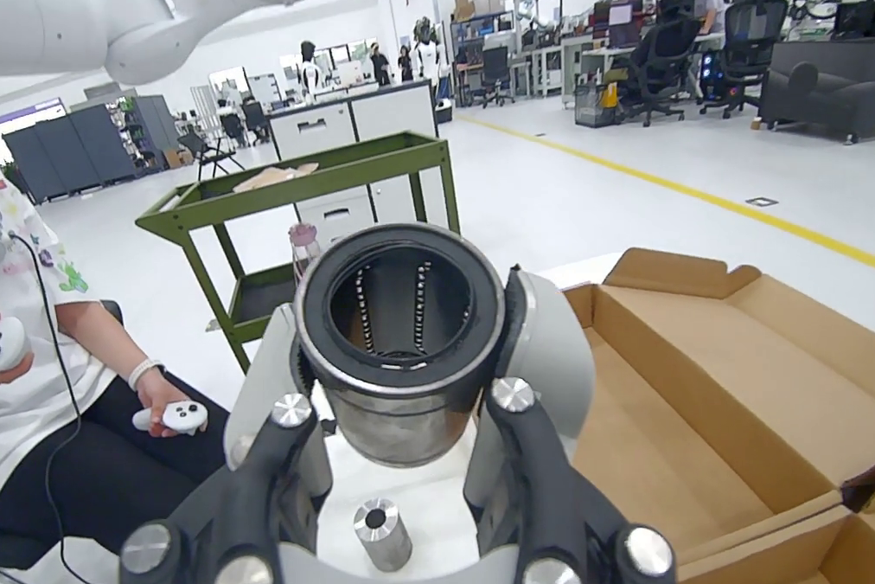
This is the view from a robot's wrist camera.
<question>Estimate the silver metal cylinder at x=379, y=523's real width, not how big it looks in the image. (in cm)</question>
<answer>about 3.4 centimetres</answer>
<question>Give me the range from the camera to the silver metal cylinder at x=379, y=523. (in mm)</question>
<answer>about 334 millimetres</answer>
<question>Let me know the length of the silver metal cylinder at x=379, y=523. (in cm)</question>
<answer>about 6.1 centimetres</answer>
